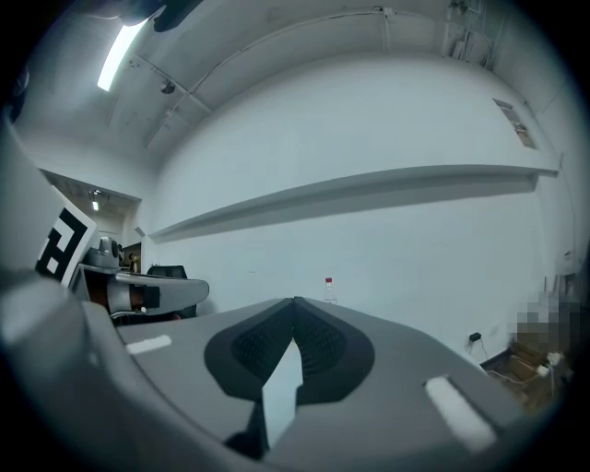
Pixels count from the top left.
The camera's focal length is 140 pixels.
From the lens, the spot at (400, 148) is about 594 mm away.
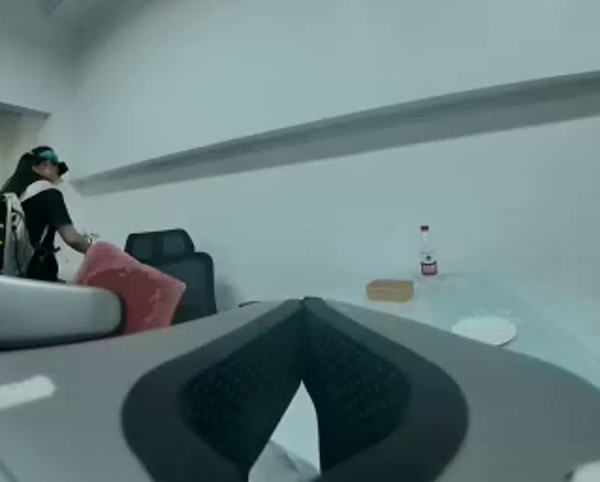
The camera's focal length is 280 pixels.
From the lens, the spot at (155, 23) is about 1561 mm away.
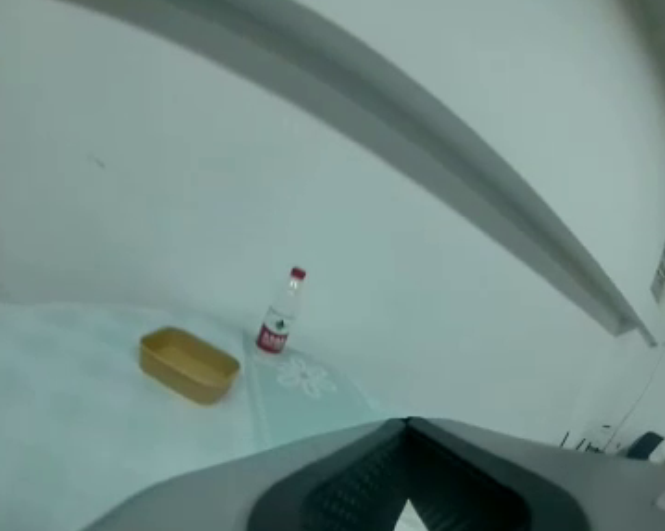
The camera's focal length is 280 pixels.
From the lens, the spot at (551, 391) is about 1191 mm away.
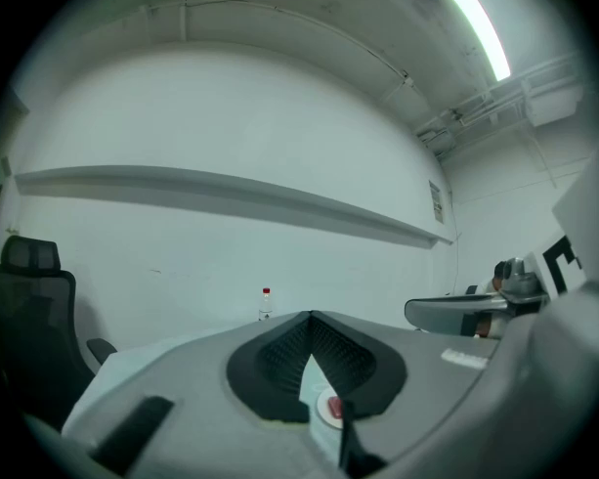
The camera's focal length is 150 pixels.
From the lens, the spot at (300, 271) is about 890 mm away.
